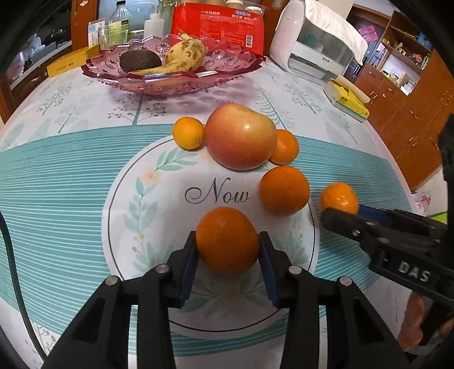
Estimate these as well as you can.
Q1. Scanning sideways across the image, starting from which edge, left or right, would the avocado turn up sooner?
A1. left

Q2. Suppose I rotate this shot 90° clockwise to make it portrait. Will the apple sit lower or higher in the frame than the avocado?
A2. lower

Q3. Does nudging the small orange seen at (188, 132) toward the right edge of the picture mean closing in on the tangerine seen at (284, 147) sideways?
A3. yes

Q4. Raising the minimum range of a depth filter until one of the mandarin seen at (227, 239) or the avocado is dropped, which goes first?
A4. the mandarin

